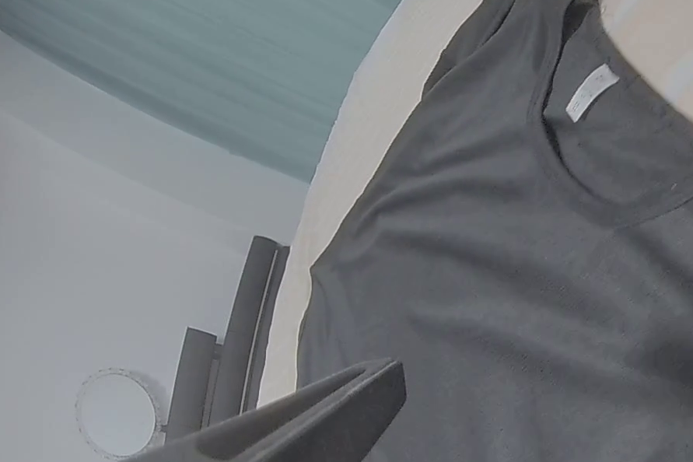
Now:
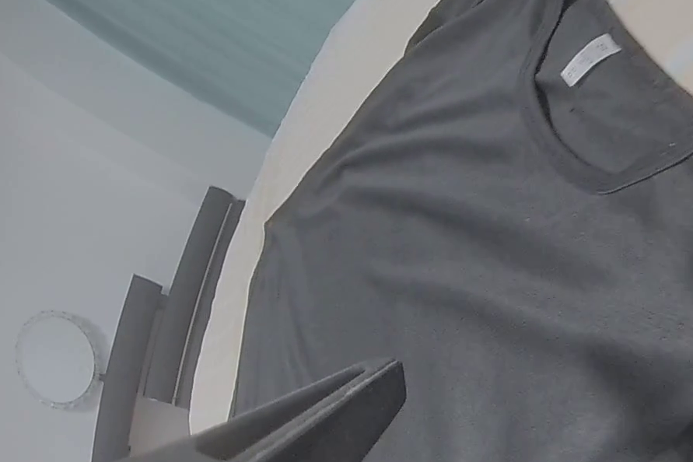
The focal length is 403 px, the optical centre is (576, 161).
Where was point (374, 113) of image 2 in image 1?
[400, 157]
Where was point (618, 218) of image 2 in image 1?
[628, 250]
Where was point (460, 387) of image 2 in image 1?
[498, 420]
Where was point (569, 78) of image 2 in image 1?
[573, 112]
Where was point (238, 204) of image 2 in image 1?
[283, 251]
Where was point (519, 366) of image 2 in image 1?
[548, 398]
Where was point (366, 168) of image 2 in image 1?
[398, 212]
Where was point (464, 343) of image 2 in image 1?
[499, 378]
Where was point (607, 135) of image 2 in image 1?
[612, 168]
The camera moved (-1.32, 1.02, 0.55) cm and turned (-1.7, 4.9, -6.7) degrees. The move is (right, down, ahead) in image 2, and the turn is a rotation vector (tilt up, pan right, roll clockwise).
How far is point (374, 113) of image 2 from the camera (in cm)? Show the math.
Match in image 1: (400, 157)
Lens distortion: too large to triangulate
Estimated depth: about 38.7 cm
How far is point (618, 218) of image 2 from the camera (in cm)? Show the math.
Match in image 1: (628, 250)
Lens distortion: small
Without the rotation = (628, 250) rotated by (1.7, -4.9, 6.7) degrees = (583, 240)
Disparity in x = 583 - 618 = -35 px
Pixels from centre = 583 - 576 = 7 px
Depth = (focal length * move right - pixels from centre * move ahead) / disparity = (403 * (-1.32) - 7 * 0.55) / (-35) = (-531.96 - 3.85) / (-35) = -535.81 / (-35) = 15.3 cm
